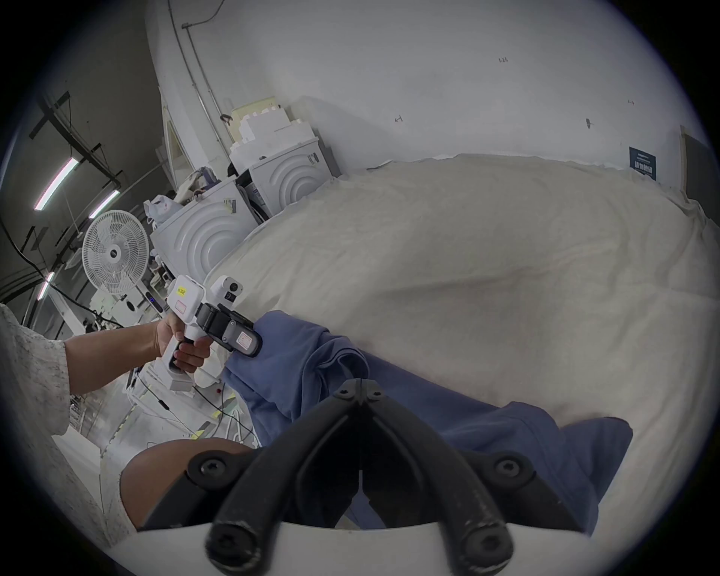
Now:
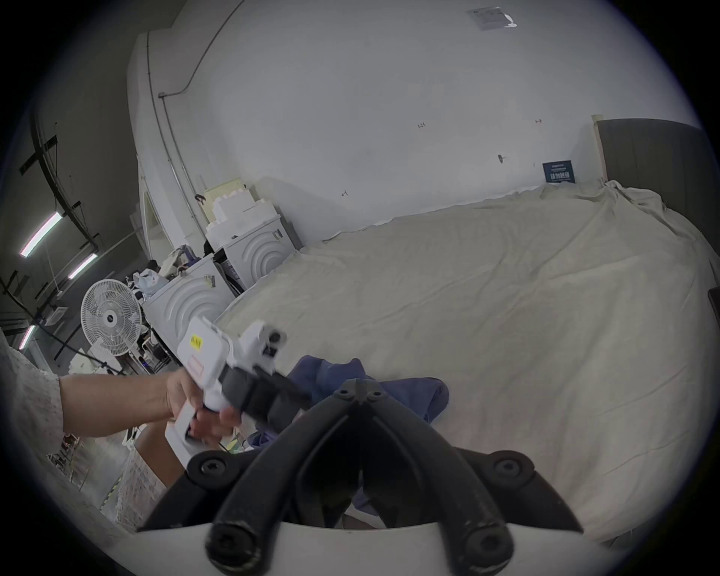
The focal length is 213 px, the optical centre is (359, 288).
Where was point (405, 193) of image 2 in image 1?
[474, 130]
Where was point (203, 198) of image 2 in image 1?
[229, 118]
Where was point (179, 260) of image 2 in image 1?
[196, 184]
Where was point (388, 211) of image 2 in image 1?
[449, 147]
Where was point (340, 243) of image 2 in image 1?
[391, 172]
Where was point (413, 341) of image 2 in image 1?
[539, 334]
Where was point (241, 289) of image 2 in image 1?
[265, 216]
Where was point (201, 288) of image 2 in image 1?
[220, 214]
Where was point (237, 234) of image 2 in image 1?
[265, 154]
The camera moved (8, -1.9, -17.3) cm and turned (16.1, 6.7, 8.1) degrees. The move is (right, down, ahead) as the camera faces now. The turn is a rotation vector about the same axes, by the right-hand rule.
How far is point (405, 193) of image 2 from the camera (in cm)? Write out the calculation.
Match in image 1: (474, 130)
Lens distortion: too large to triangulate
Estimated depth ≈ 113.8 cm
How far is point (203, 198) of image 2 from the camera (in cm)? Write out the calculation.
Match in image 1: (229, 118)
Lens distortion: too large to triangulate
Estimated depth ≈ 133.6 cm
